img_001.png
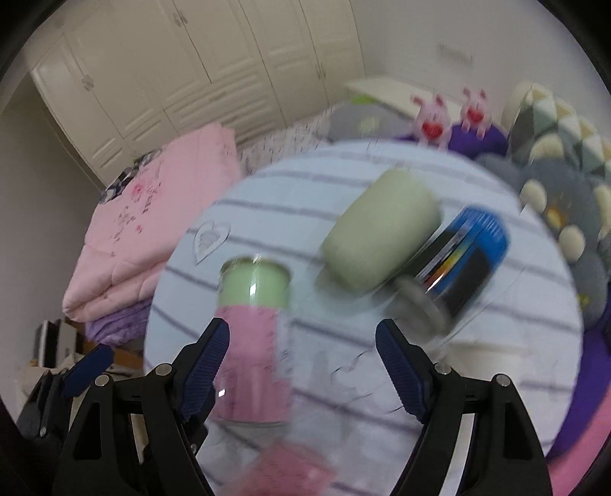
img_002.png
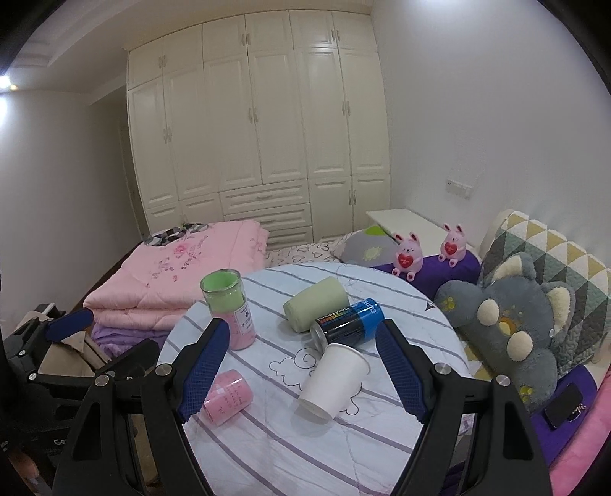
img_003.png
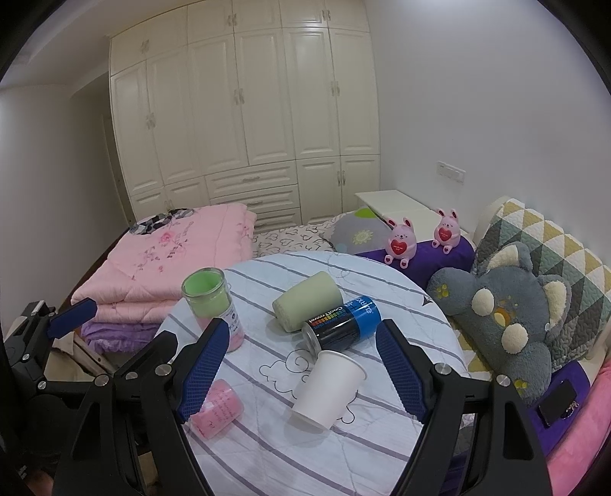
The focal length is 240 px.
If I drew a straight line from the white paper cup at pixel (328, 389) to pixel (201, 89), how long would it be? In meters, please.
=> About 2.083 metres, straight-line.
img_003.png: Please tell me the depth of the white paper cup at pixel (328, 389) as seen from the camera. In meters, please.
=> About 0.237 metres from the camera.
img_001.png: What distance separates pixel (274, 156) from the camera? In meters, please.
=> Looks like 1.171 metres.
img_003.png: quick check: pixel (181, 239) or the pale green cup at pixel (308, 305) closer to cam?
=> Should be the pale green cup at pixel (308, 305).
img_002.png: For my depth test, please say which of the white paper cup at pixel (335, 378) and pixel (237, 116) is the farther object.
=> Pixel (237, 116).
